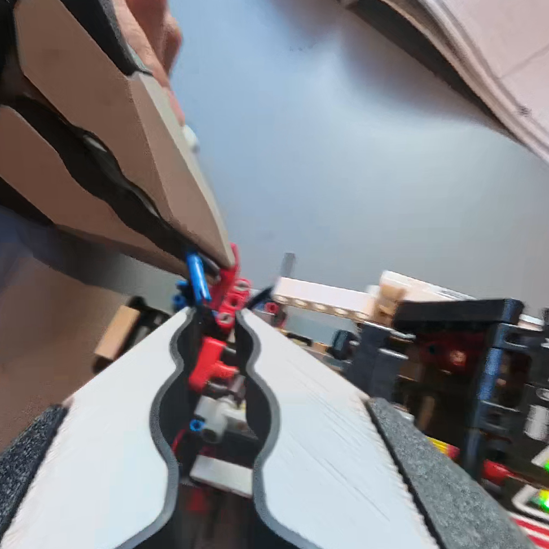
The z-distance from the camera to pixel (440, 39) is 11.2 in.
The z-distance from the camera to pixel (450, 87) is 11.4 in.
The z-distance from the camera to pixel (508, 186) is 9.9 in.
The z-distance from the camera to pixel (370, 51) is 12.2 in.
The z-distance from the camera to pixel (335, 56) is 12.2 in.
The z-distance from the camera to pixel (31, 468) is 2.8 in.
